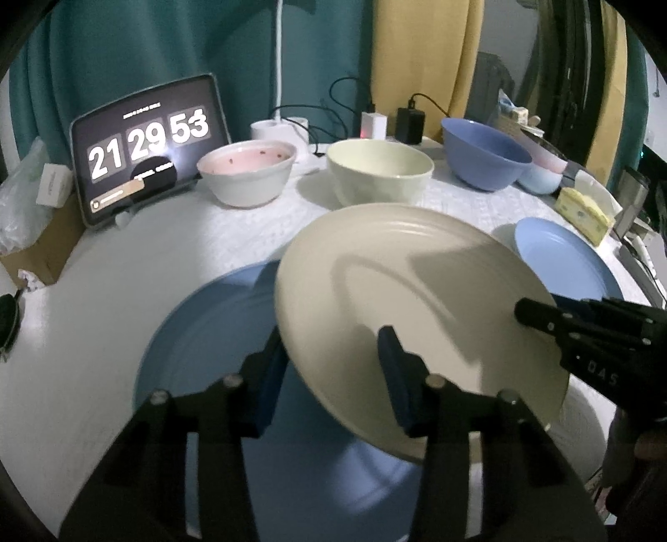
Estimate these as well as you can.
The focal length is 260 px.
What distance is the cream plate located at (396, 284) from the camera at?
6.8 inches

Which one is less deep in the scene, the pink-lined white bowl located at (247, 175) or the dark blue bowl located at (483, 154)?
the pink-lined white bowl

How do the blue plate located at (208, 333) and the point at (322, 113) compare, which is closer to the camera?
the blue plate located at (208, 333)

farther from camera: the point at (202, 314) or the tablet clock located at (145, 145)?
the tablet clock located at (145, 145)

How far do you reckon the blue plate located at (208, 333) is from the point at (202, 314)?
0.5 inches

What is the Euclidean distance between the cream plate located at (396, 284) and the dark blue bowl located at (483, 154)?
9.8 inches

